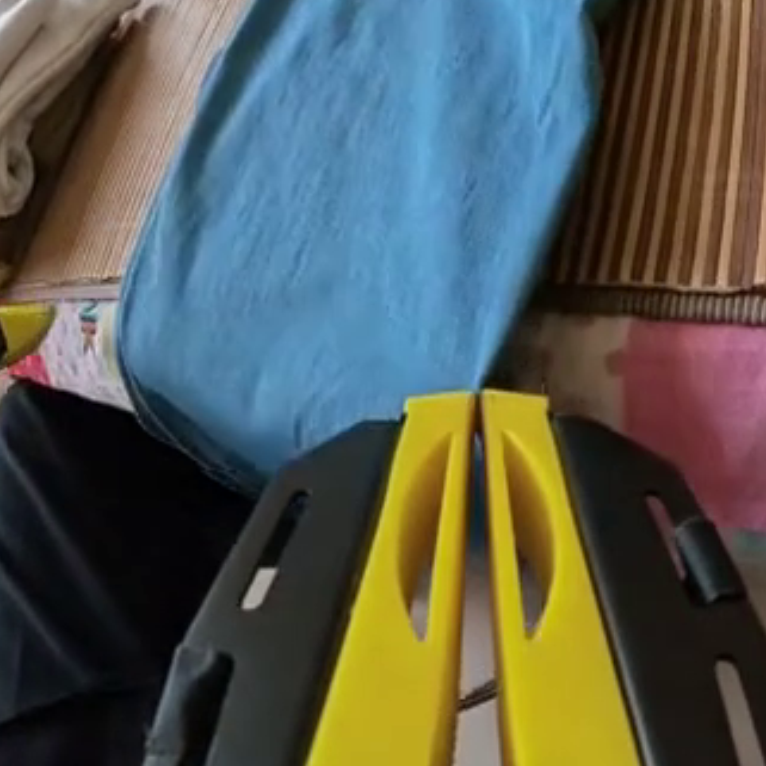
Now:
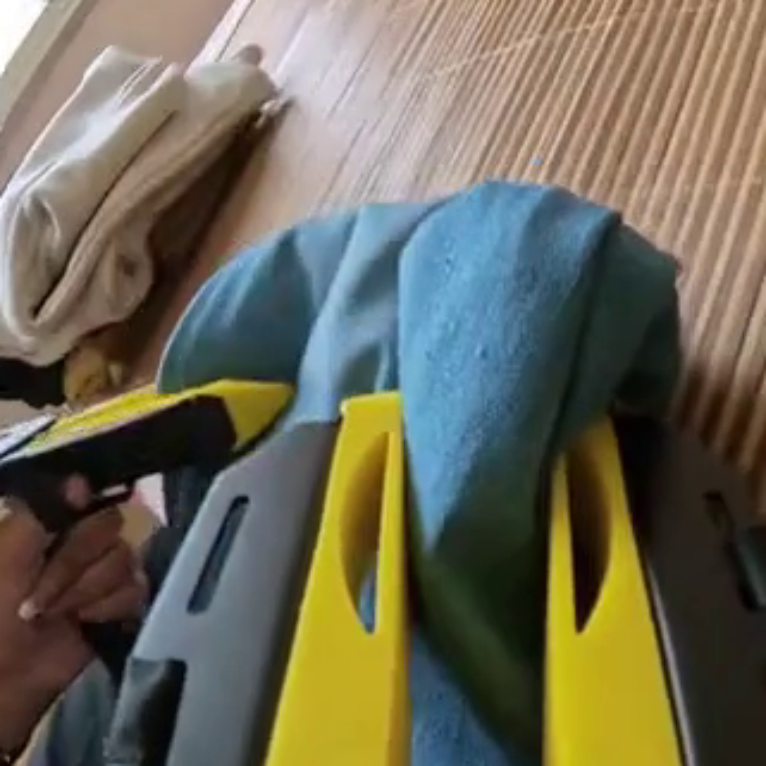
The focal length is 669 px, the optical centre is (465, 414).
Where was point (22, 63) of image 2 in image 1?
out of view
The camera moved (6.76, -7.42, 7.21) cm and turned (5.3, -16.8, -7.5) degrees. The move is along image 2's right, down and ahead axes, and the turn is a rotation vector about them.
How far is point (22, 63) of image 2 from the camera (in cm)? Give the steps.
Same point in image 1: out of view, so can't triangulate
Estimated depth ≈ 125.2 cm
